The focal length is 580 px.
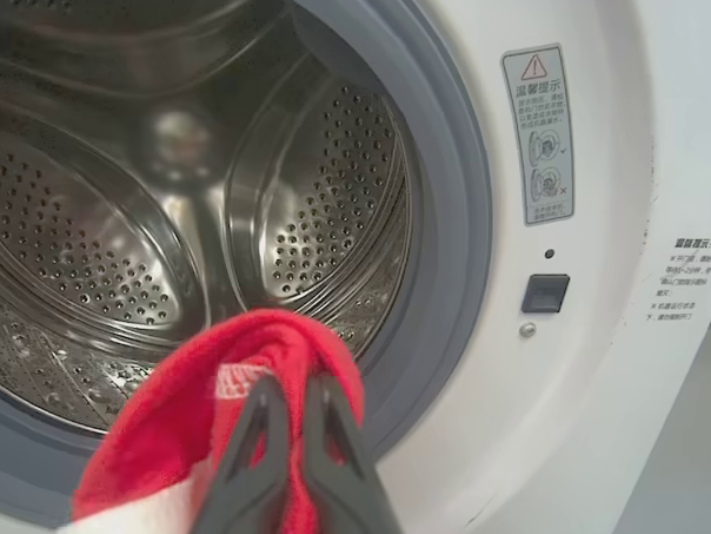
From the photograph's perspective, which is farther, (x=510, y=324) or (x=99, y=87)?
(x=99, y=87)

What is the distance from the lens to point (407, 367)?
0.327 meters

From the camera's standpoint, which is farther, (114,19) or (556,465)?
(114,19)

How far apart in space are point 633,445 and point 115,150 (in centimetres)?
54.1

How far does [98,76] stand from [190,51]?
95 mm

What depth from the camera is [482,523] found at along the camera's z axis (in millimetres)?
369

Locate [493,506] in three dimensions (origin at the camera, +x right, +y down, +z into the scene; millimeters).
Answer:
(90, 156, 365)

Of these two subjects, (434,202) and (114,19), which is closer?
(434,202)

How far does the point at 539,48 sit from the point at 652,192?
9.0 cm

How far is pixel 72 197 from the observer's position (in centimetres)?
60.6

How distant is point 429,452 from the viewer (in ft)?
1.179

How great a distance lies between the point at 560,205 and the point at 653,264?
0.058m

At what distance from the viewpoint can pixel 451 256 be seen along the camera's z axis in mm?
304

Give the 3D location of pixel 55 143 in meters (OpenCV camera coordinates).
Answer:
(-0.309, -0.128, 0.584)

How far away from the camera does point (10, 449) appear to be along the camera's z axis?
12.60 inches

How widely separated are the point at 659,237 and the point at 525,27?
12.5 centimetres

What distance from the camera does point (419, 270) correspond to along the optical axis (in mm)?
317

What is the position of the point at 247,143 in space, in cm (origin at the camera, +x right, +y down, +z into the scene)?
(-11.4, -13.0, 62.4)

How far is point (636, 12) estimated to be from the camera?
259mm

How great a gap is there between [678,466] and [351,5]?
997 millimetres

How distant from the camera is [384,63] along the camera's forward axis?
10.17 inches
